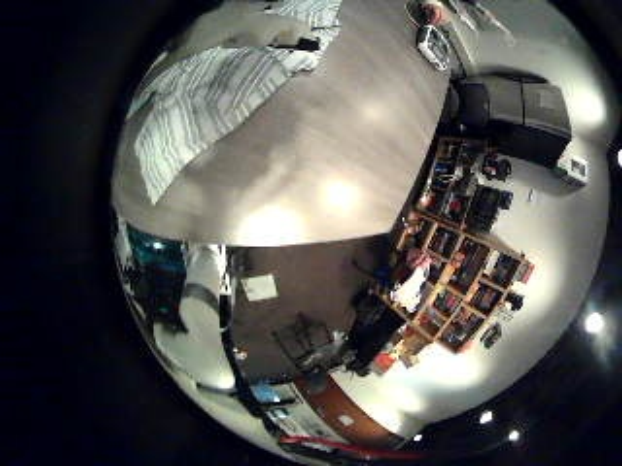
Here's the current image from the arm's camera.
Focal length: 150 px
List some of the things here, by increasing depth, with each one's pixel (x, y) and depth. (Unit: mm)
- white cloth: [407, 296], 1154 mm
- wooden cube bookshelf: [475, 274], 1535 mm

